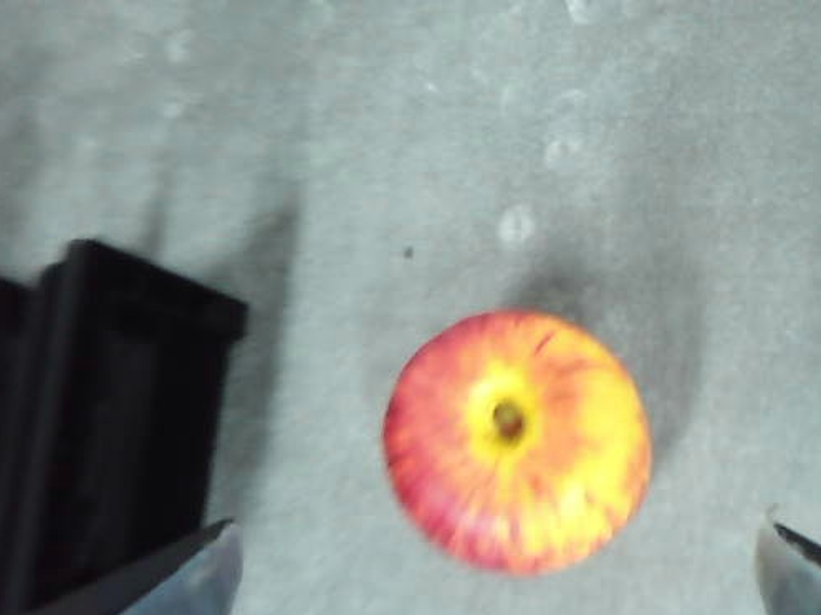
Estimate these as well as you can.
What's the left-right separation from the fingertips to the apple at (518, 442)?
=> The off-center distance of the apple at (518, 442) from the gripper centerline is 3 millimetres to the right.
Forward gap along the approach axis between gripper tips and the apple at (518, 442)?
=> The approach depth from the fingertips to the apple at (518, 442) is about 46 millimetres.
